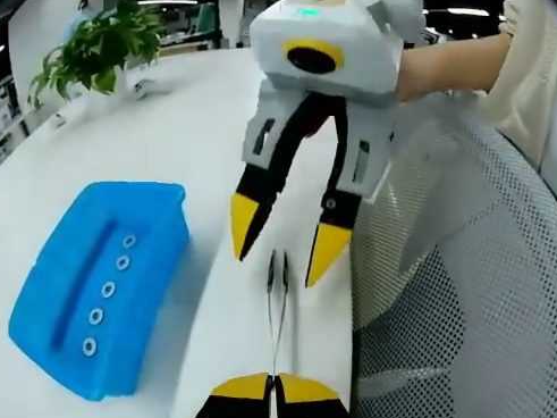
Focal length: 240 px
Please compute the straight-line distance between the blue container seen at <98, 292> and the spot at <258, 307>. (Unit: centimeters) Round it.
around 15 centimeters
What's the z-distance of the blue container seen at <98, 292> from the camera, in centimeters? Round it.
around 16 centimeters
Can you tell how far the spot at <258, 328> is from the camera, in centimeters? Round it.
around 16 centimeters
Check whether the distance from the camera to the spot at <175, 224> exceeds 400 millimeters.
no
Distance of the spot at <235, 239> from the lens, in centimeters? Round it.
around 16 centimeters
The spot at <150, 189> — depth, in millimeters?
around 185 millimeters
